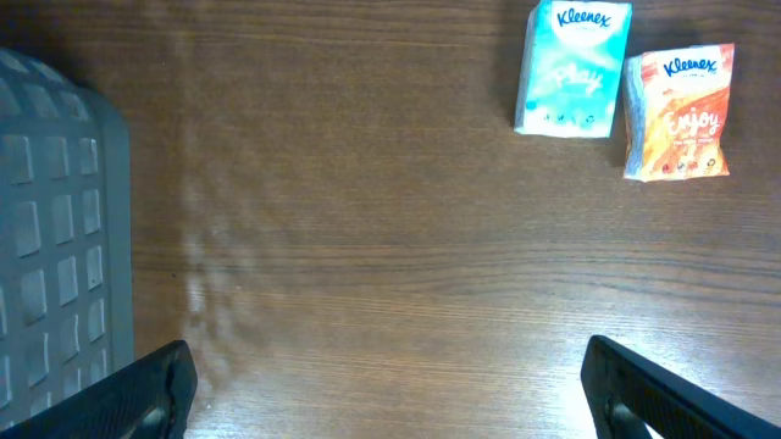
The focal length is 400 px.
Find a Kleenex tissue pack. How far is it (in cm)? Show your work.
Pixel: (576, 29)
Edges: (522, 61), (620, 75)
Span in pixels = sqrt((620 - 522)^2 + (75 - 61)^2) = 99 px
True span: about 5.6 cm
Distance from the camera = focal length * true span / span in pixels = 400 * 5.6 / 99 = 22.6 cm
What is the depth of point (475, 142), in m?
0.269
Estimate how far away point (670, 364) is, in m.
0.286
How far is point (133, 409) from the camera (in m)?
0.074
